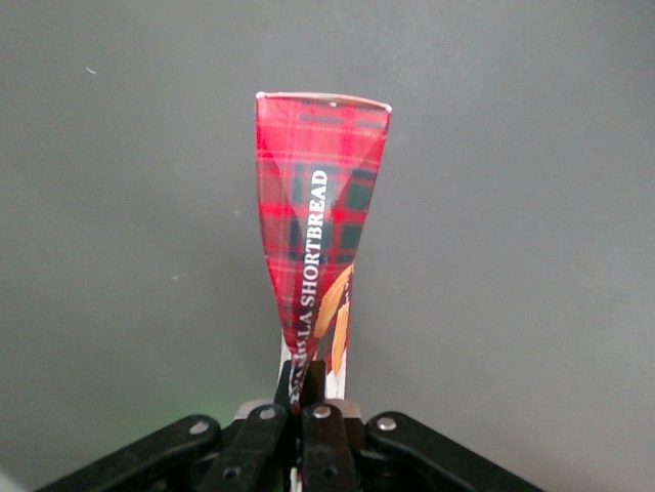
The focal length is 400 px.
What depth would a depth sensor at the camera report for the box @ [318, 224]? Report lengths in cm.

11.4 cm

Range to the point at [361, 40]? Report lengths in cm.

41.0 cm

Find the distance between the point at [189, 293] and the camera. Report lengths in cm.

49.3 cm

The point at [511, 78] and the box @ [318, 224]: distance? Report lengths in cm.

39.6 cm

Distance to the point at [506, 448] exceeds distance to the point at [239, 115] by how much? Report lengths in cm.

9.8 cm

Quick one: depth of the point at [511, 78]? Report lengths in cm.

41.3 cm

Compute the depth of the point at [555, 186] in camera coordinates. Report lengths in cm.

44.0 cm

